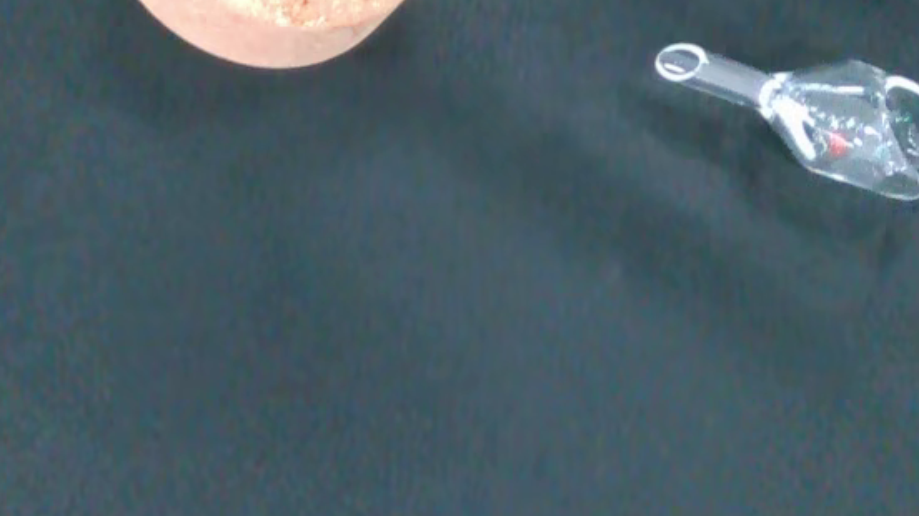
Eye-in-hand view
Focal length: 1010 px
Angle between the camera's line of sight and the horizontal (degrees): 62
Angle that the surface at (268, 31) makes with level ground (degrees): 87
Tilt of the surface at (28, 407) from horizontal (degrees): 0
